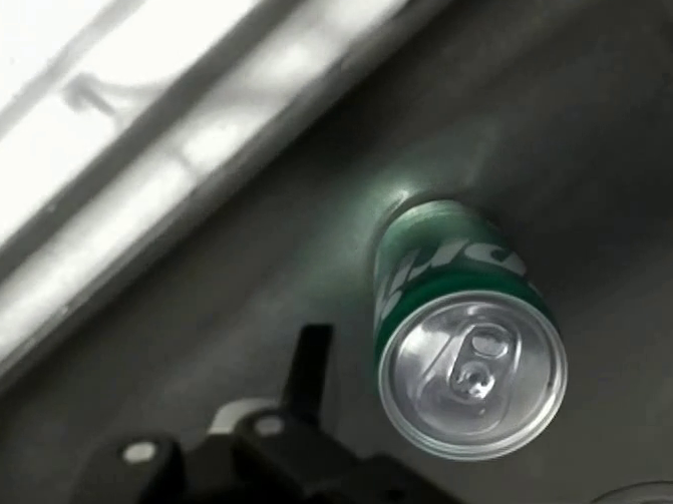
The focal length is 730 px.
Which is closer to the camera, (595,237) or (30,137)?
(30,137)

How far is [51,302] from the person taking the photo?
0.18 metres

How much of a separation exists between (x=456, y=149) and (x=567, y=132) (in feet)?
0.14

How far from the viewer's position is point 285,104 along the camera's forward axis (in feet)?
0.55

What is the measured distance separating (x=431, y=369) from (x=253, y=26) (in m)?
0.10

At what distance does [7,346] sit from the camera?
188 mm

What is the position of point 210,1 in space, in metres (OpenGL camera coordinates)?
(-0.026, 0.052, -0.155)

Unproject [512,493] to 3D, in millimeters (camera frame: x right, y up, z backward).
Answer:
(83, -114, -337)

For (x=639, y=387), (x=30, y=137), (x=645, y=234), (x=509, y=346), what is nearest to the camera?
(x=30, y=137)

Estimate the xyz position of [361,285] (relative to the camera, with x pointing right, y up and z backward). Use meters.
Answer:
(0.011, -0.014, -0.306)

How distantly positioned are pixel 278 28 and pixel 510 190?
15.5 centimetres

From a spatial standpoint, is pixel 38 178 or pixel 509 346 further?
pixel 509 346

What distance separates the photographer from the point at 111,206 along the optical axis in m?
0.17

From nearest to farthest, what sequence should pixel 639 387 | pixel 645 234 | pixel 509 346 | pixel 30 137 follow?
pixel 30 137
pixel 509 346
pixel 645 234
pixel 639 387

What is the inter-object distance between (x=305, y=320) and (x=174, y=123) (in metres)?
0.16

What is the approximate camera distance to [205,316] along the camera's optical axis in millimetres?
311

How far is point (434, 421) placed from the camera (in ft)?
0.69

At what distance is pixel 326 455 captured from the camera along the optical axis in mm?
103

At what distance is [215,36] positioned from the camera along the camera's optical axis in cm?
15.7

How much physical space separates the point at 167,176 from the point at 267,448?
0.09 meters

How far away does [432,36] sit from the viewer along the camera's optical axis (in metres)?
0.27

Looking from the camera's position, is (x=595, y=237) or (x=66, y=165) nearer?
(x=66, y=165)
